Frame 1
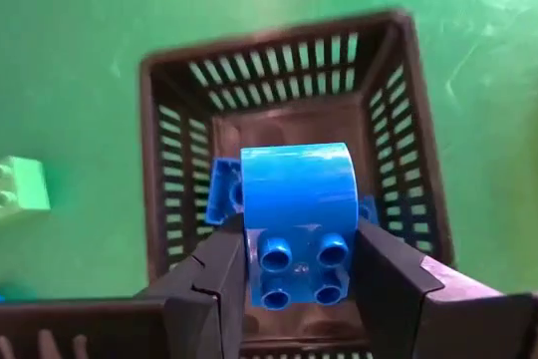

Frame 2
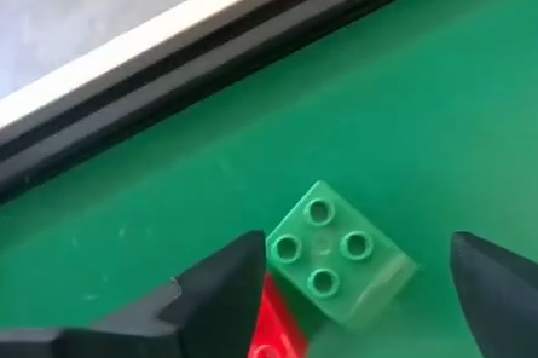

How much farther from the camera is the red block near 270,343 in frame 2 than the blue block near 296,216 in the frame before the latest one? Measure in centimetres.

4.4 centimeters

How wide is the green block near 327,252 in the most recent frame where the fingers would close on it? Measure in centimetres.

3.2 centimeters

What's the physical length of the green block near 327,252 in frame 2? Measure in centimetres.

4.6 centimeters

